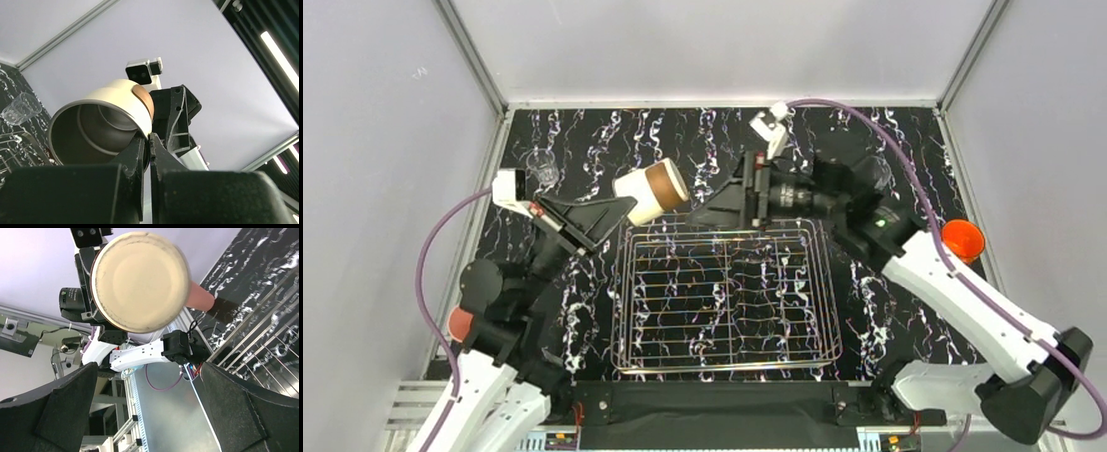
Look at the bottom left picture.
Along the approach vector, what's the offset from the TCP to the rack located at <275, 335>? Reply in plain English.

The forward distance from the fingertips along the gripper's axis to the rack located at <275, 335> is 7.7 in.

Measure the sideways offset of the rack located at <275, 335> from the jaws. Reply in plain English.

Measured sideways from the fingers, the position of the rack located at <275, 335> is 11.3 in to the right.

